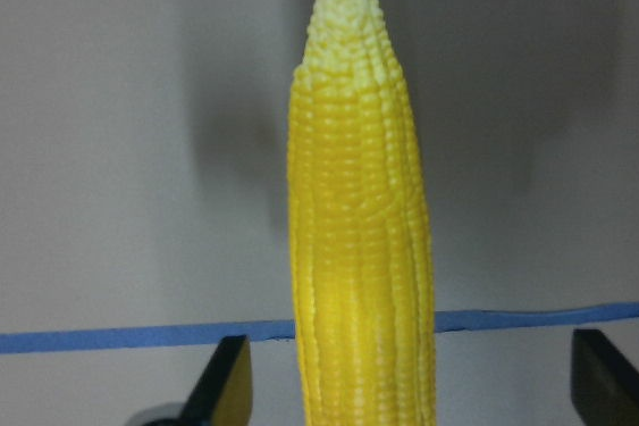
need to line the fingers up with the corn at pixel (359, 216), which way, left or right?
I'm going with left.

